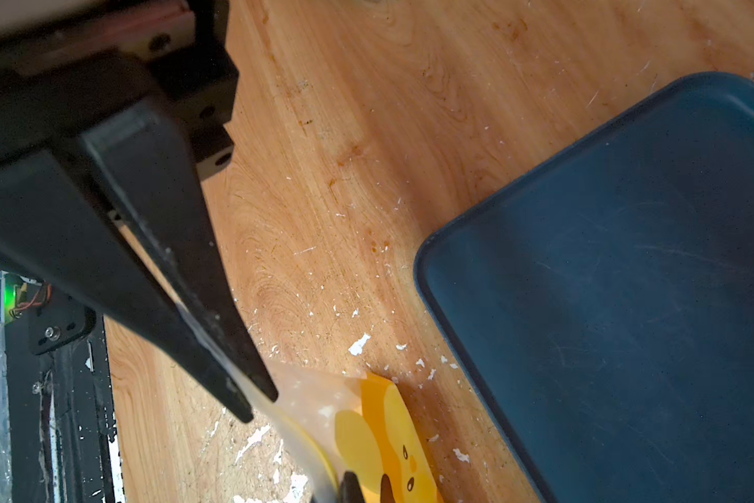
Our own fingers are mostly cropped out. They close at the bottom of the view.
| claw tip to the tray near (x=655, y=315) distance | 25.3 cm |
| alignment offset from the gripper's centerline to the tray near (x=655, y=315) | right by 21.0 cm / down by 2.6 cm |
